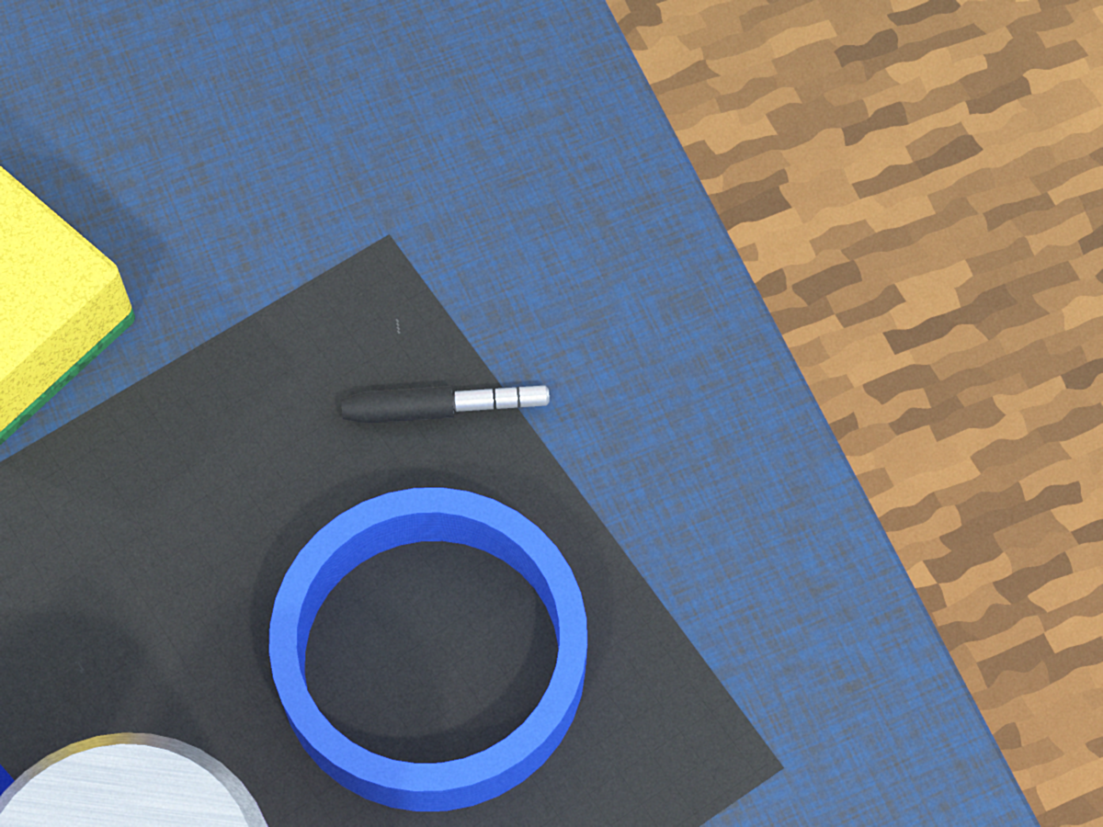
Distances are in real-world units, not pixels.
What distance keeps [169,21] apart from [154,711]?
243mm

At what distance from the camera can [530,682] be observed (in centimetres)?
64.9

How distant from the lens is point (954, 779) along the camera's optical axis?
638mm

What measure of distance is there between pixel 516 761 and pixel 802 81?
1.025 metres

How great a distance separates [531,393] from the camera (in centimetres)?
67.8

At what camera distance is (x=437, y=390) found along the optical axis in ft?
2.220

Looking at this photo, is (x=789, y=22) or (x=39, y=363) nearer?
(x=39, y=363)

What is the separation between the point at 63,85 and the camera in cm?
73.2

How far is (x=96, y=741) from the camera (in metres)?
0.530

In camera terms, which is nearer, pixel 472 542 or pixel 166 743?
pixel 166 743

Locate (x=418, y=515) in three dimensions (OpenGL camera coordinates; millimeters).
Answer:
(-39, -30, -646)

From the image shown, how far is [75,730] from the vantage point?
642 millimetres

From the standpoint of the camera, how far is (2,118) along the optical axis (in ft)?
2.384

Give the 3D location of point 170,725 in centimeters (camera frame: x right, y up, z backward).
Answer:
(-11.2, -9.2, -64.3)

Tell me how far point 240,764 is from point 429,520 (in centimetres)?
9.0

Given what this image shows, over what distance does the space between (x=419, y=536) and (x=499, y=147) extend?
141mm

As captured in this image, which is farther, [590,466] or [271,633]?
[590,466]
